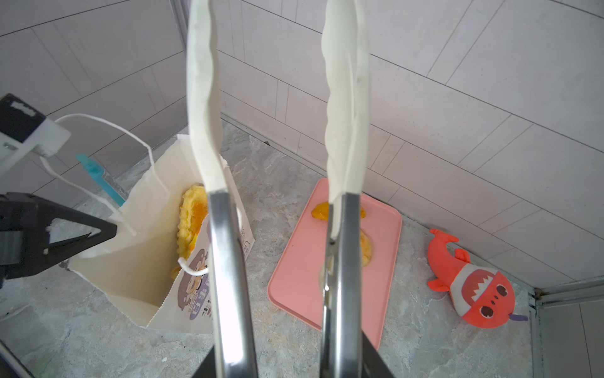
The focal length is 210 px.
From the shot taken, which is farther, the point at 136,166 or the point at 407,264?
the point at 136,166

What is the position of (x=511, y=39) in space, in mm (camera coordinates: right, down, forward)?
(337, -236, 327)

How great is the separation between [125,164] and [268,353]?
24.38 inches

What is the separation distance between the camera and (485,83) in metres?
0.373

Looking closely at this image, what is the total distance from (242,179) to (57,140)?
44.0 centimetres

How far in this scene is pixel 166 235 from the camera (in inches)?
15.01

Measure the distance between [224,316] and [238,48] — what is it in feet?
2.258

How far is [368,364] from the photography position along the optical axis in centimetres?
6.1

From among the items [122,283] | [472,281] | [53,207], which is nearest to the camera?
[53,207]

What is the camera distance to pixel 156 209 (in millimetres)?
333

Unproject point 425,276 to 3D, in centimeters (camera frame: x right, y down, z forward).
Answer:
(35.3, 17.5, 55.3)

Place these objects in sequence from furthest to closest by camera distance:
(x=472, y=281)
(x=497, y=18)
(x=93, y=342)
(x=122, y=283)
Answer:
(x=472, y=281), (x=93, y=342), (x=497, y=18), (x=122, y=283)

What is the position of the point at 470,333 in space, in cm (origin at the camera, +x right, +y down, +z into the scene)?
(42.3, 28.2, 49.7)

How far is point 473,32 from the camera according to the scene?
1.119 ft

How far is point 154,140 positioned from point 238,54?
36.5cm

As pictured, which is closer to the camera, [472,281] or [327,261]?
[327,261]

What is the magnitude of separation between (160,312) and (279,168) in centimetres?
50.8

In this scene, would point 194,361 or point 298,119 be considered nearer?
point 194,361

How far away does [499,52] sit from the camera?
13.42 inches

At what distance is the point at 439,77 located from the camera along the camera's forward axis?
401 millimetres

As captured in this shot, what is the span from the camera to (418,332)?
485 millimetres

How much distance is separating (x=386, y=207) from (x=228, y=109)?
0.629 m

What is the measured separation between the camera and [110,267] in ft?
0.906
